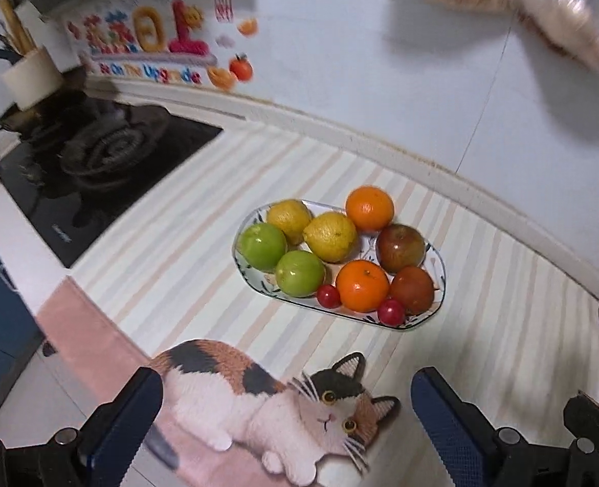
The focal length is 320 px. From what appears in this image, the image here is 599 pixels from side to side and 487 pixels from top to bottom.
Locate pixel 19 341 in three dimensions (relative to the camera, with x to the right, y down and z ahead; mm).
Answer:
(-1222, 386, 907)

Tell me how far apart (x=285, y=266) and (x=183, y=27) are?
0.579 m

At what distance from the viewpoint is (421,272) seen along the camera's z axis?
0.344m

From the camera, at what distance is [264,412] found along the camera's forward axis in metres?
0.300

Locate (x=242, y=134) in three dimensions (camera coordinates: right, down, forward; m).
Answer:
(-0.111, -0.219, 0.595)

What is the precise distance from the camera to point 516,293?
0.398 metres

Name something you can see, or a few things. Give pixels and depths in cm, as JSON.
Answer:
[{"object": "oval plate", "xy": [437, 267], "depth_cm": 39.1}]

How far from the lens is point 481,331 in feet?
1.187

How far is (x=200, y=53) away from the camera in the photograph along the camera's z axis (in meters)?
0.570

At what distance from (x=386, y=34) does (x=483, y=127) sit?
19.5cm

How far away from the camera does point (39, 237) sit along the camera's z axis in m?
0.441

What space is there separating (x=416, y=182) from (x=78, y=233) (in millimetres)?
595

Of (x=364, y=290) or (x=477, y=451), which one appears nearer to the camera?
(x=477, y=451)

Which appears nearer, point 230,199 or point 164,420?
point 164,420

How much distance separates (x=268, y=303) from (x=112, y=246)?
0.880 ft

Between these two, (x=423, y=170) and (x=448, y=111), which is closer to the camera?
(x=448, y=111)

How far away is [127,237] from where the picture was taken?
17.32 inches

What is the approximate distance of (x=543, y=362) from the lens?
1.082 ft
